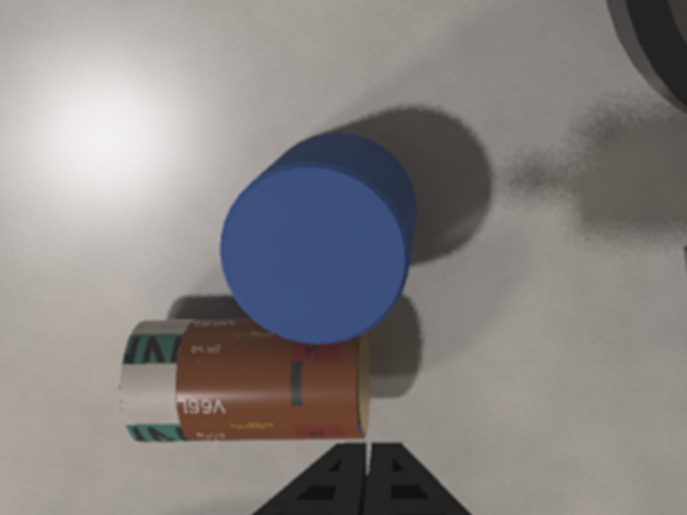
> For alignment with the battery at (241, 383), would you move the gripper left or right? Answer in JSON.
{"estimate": "left"}
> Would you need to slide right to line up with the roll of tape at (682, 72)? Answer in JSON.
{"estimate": true}
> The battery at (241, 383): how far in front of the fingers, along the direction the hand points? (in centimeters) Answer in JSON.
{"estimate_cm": 7.5}
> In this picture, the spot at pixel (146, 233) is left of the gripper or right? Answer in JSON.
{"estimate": "left"}
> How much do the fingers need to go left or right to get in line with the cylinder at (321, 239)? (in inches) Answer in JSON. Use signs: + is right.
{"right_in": -0.5}
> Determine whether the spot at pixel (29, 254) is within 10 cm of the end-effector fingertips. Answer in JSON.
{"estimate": false}
